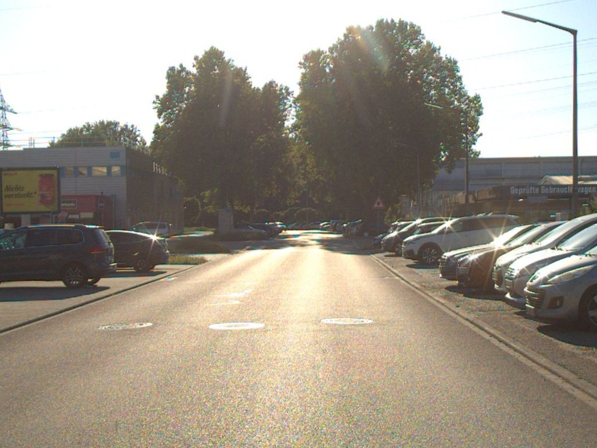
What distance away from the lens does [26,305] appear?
20.3 meters

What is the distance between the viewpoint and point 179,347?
12125 mm

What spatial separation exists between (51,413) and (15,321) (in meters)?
9.27

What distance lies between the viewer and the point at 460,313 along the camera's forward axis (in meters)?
16.7

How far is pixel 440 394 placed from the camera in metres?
8.36

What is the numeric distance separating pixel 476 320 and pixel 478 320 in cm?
4

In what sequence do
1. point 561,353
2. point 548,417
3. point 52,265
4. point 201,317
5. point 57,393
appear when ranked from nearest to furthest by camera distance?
point 548,417
point 57,393
point 561,353
point 201,317
point 52,265

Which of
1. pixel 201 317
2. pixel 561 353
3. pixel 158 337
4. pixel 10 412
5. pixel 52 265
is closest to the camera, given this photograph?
pixel 10 412

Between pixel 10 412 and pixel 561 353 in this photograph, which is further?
pixel 561 353

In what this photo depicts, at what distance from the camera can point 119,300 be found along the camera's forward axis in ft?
71.7

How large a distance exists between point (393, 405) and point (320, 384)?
130 cm

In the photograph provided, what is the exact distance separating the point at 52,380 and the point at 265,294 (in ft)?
38.3

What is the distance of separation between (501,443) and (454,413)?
3.61 feet

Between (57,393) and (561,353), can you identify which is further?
(561,353)

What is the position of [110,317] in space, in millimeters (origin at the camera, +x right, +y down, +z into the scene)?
(-3446, 1636, 17135)

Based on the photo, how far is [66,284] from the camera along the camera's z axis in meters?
24.9

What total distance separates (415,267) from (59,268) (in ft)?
44.6

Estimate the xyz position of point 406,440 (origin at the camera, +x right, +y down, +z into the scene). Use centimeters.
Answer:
(76, 146, 650)

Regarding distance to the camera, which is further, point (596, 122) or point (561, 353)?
point (596, 122)

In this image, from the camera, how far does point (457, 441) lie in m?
6.48

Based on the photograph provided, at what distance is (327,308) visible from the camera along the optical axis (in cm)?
1786

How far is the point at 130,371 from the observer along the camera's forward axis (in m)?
10.0

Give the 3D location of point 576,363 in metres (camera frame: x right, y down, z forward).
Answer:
(3.06, 1.46, 10.05)
